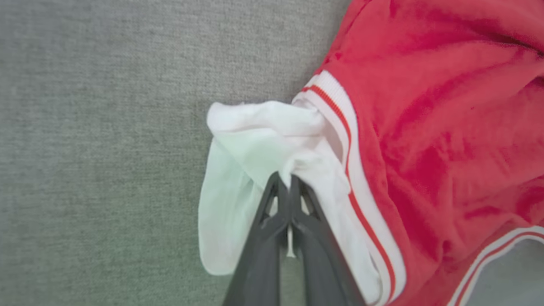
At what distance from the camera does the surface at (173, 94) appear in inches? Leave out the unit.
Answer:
5.2
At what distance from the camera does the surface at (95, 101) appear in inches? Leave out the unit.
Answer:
4.9
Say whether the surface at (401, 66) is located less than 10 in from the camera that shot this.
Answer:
Yes
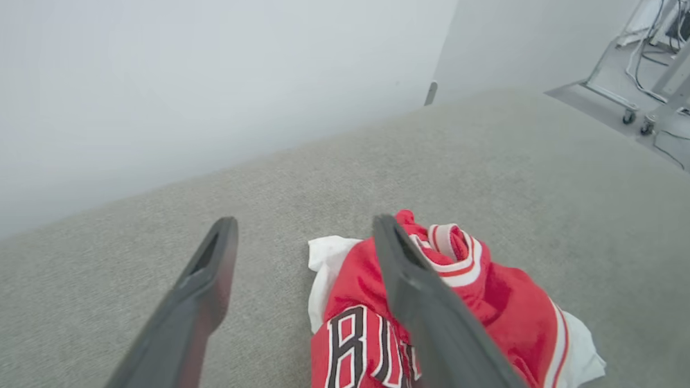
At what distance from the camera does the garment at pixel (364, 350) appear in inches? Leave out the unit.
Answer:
8.2
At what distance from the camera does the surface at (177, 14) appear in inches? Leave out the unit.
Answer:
14.9
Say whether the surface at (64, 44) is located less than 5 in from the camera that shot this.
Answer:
No
